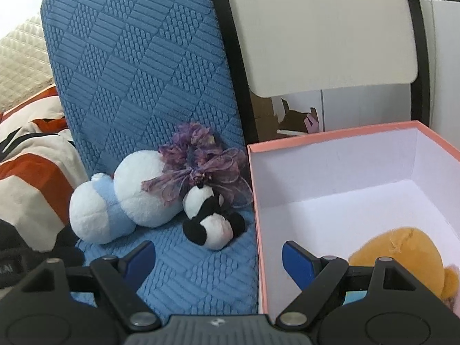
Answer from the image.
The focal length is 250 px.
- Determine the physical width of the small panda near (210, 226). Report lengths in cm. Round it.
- 10 cm, roughly.
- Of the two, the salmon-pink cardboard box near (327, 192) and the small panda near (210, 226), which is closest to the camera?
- The closer one is the small panda.
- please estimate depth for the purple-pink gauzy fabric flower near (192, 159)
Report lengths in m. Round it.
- Maybe 0.40 m.
